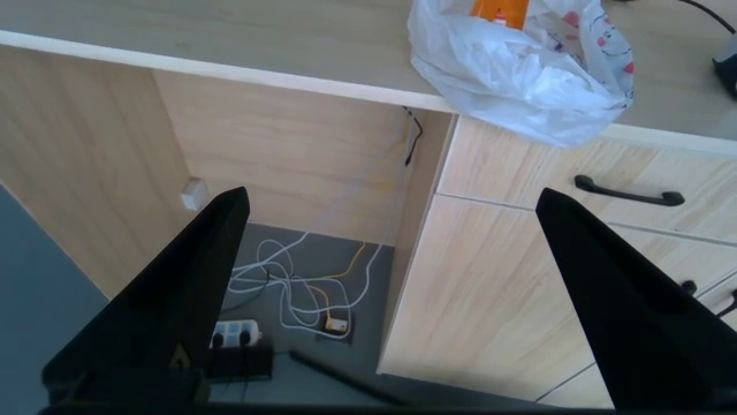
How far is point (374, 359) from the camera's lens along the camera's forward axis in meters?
1.134

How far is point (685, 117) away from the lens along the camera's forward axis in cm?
41.7

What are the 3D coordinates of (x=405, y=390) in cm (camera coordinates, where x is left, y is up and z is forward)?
(-10.8, -49.7, 108.6)

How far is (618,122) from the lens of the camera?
39.8 cm

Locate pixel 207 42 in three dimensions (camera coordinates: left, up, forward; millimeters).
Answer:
(187, 201, 448)

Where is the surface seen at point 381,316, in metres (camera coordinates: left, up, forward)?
(-0.044, -0.320, 1.207)

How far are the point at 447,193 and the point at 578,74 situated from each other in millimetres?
220

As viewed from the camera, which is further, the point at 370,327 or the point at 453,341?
the point at 370,327

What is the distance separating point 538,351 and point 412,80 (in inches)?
26.29

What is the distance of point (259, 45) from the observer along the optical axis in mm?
450

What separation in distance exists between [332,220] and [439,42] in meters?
0.960

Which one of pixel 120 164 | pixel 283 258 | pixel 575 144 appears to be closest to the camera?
pixel 575 144

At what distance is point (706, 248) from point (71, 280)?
158.2 cm

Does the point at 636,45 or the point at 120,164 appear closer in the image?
the point at 636,45

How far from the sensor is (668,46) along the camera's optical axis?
0.529m

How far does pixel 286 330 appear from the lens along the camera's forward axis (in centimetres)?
116.7

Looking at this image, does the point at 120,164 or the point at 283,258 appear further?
the point at 283,258

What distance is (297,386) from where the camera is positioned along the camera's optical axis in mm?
1077

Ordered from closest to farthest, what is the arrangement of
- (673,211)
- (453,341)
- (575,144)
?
(575,144), (673,211), (453,341)

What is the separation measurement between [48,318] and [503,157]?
1.371 m

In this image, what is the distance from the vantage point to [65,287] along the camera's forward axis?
1.213m

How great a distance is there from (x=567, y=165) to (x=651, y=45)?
249 mm

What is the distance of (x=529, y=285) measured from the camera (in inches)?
25.22
